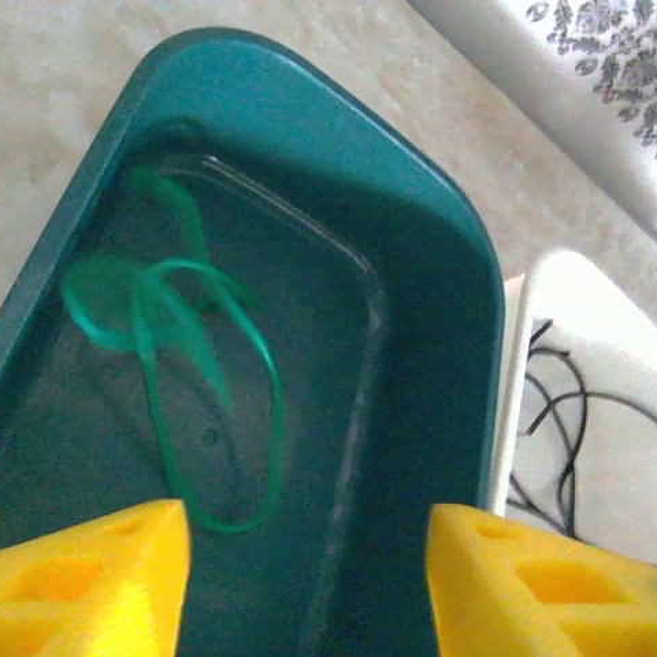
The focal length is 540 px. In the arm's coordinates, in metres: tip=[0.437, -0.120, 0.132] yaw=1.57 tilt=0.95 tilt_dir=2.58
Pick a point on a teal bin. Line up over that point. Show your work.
Teal bin: at (429, 356)
Spot straight below the gripper: (107, 514)
Offset right in the picture ≈ 0.121 m
Offset up in the picture ≈ 0.067 m
Picture right, in the arm's axes = (cos(yaw), sin(yaw)) = (cos(1.57), sin(1.57)) = (0.001, 1.000)
Picture up, in the arm's axes = (-sin(yaw), cos(yaw)) = (-1.000, 0.001)
Move = offset right * picture right + offset up * picture up = 0.121 * (0.001, 1.000) + 0.067 * (-1.000, 0.001) = (-0.067, 0.121) m
Goal = tip + move = (0.437, -0.120) + (-0.067, 0.121) = (0.370, 0.001) m
Distance to move = sqrt((-0.067)^2 + 0.121^2) = 0.138 m
Lined up before the move (within 0.02 m)? 0.138 >= 0.02, so no
